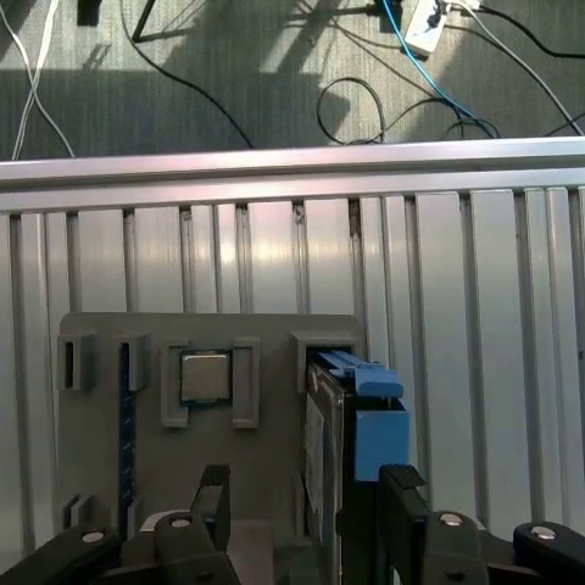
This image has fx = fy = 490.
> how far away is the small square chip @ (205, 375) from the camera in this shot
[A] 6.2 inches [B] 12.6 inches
[B]
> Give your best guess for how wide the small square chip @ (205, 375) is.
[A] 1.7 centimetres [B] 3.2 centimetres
[B]
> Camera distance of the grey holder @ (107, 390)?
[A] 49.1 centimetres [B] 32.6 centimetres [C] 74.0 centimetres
[B]
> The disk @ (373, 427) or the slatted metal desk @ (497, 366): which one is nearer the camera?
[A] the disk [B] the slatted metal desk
[A]
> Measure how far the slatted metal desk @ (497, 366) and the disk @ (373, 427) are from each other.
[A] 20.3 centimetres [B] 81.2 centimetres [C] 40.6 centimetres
[A]
